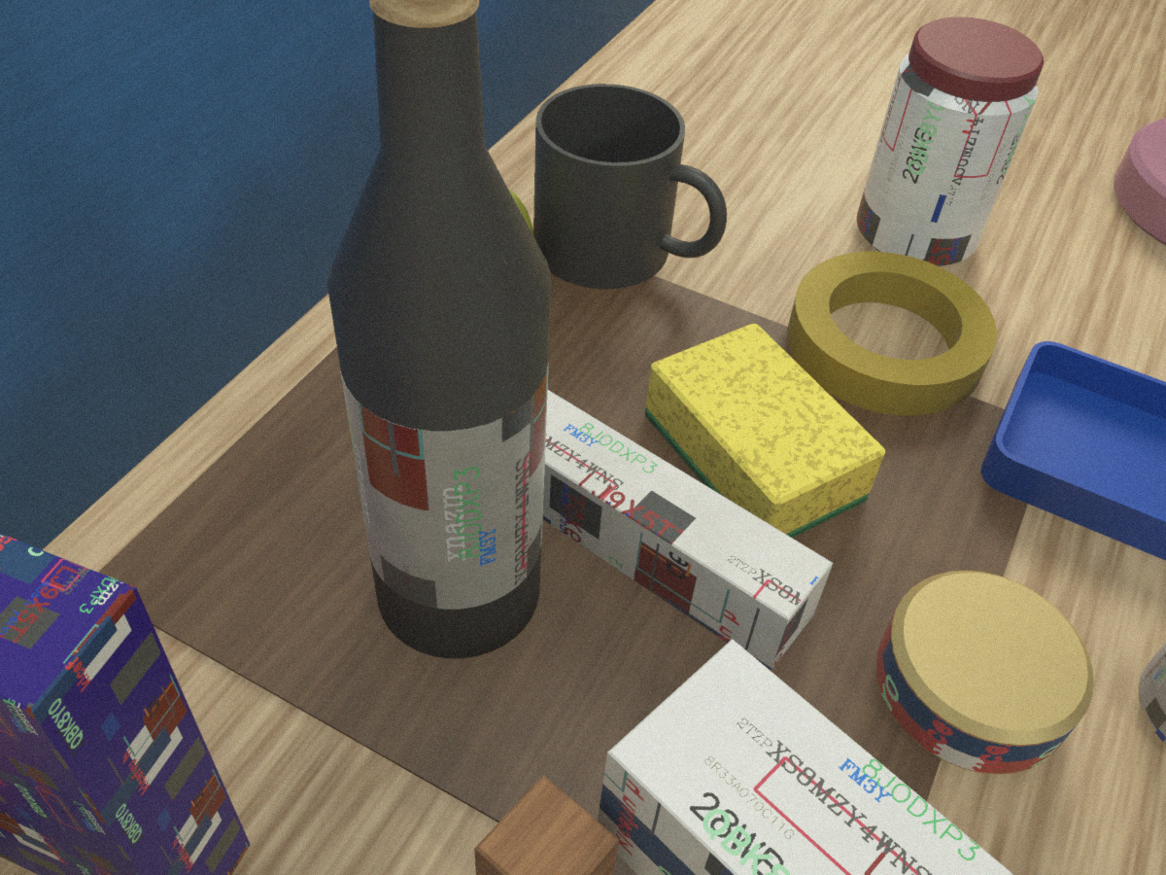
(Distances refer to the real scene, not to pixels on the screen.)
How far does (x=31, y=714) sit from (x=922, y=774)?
0.346 metres

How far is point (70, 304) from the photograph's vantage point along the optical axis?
81.2 centimetres

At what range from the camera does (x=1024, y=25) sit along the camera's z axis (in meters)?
0.925

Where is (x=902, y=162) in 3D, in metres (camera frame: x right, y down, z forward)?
(0.191, -0.164, 0.648)

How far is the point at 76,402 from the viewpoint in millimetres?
857

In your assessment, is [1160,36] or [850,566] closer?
[850,566]

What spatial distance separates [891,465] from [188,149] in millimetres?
605

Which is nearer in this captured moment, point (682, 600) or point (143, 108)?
point (682, 600)

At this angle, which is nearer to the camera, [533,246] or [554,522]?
[533,246]

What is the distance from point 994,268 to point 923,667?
0.341m

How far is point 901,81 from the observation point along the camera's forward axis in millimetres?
632

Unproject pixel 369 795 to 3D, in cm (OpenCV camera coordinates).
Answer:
(-8.7, 14.6, 44.1)

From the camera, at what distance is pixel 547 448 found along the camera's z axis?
0.512 m

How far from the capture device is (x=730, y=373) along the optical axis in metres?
0.559

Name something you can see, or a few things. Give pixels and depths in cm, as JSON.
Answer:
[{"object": "can", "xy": [983, 672], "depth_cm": 45.2}]

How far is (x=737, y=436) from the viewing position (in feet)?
1.737

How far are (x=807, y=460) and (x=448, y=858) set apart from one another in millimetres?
243

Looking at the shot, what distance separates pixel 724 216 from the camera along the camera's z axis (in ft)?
2.041
